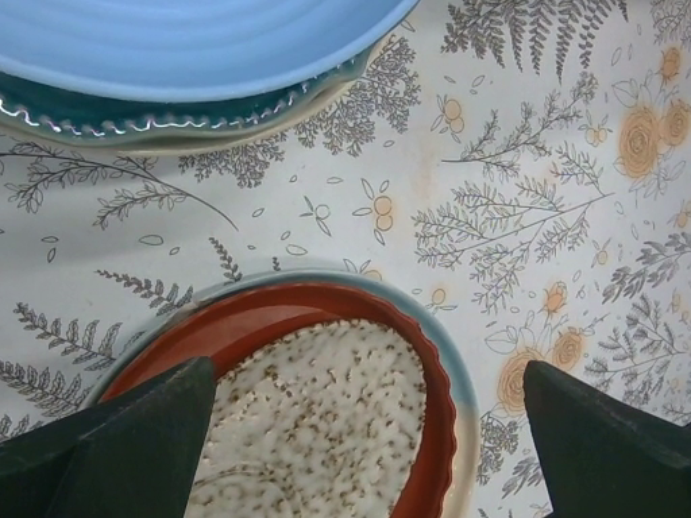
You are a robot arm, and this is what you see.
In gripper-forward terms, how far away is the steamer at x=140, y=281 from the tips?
not in the image

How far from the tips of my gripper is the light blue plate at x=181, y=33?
10.3 centimetres

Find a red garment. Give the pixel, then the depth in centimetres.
no red garment visible

